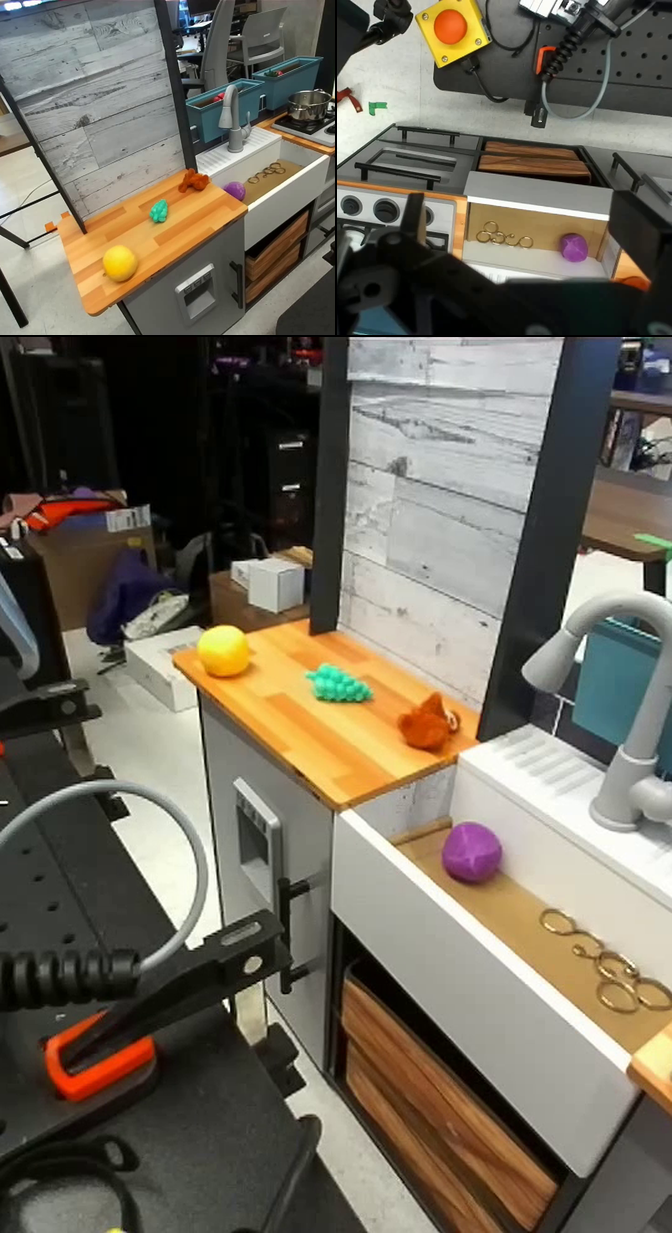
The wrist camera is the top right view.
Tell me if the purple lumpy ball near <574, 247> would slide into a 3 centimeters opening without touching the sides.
No
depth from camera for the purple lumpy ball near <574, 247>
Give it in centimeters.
79 centimeters, roughly.
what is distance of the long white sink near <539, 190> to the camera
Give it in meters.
0.80 meters or so.
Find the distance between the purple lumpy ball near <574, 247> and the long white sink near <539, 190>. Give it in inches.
Somewhere around 6 inches.
